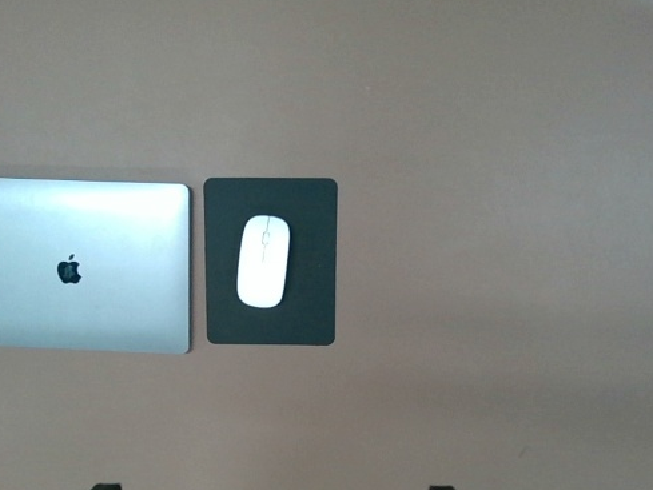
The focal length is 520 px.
<question>Teleop here, how wide is the mouse so I can set the jaws?
Options: 87 mm | 134 mm | 57 mm</question>
<answer>57 mm</answer>
<question>If you measured the mouse with a tape, what would you get along its longest side?
Options: 367 mm | 205 mm | 115 mm</question>
<answer>115 mm</answer>
<question>Any idea how far the mouse at (266, 238) is from the silver laptop at (64, 263)?
Options: 1004 mm | 255 mm | 129 mm | 506 mm</question>
<answer>255 mm</answer>
